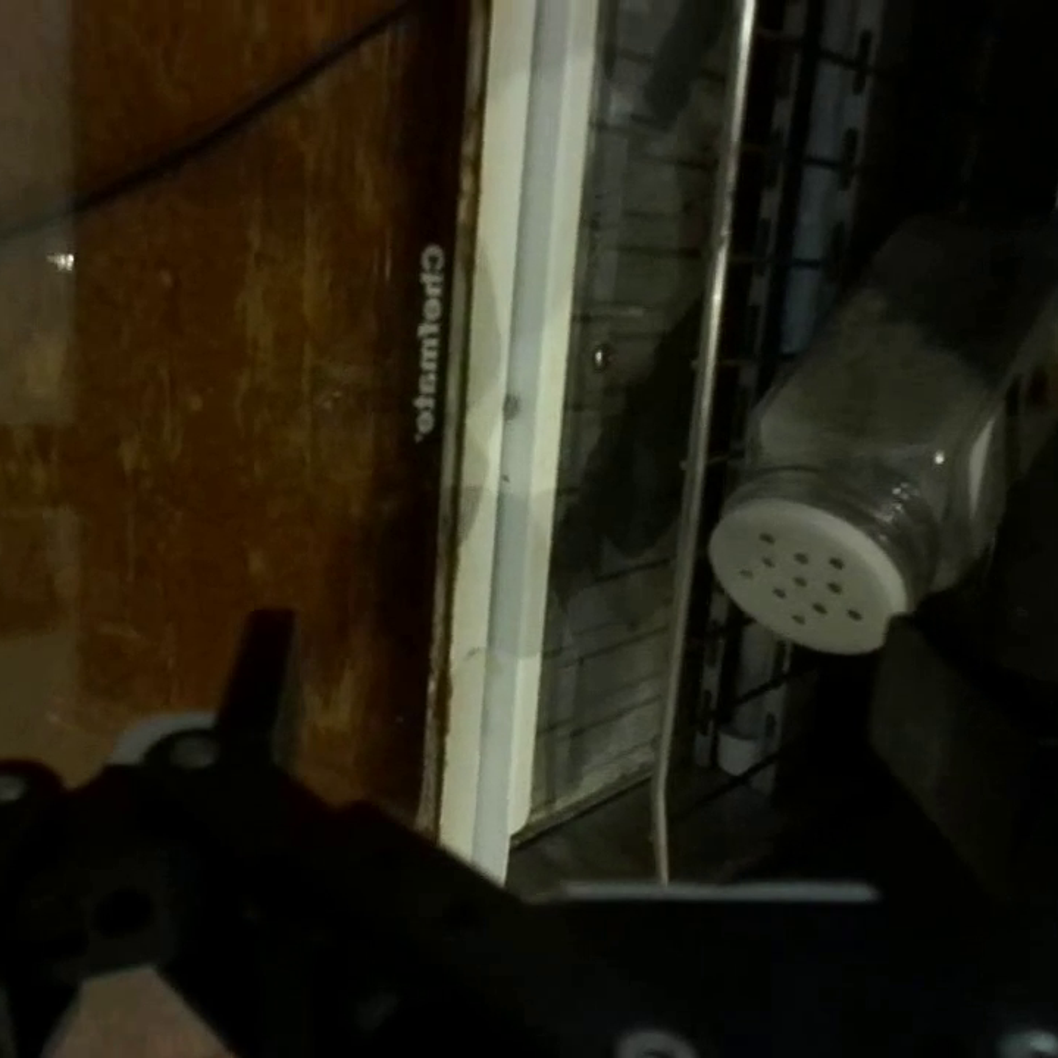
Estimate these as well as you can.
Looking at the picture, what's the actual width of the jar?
49 mm wide.
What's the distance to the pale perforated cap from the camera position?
The pale perforated cap sits about 211 mm away.
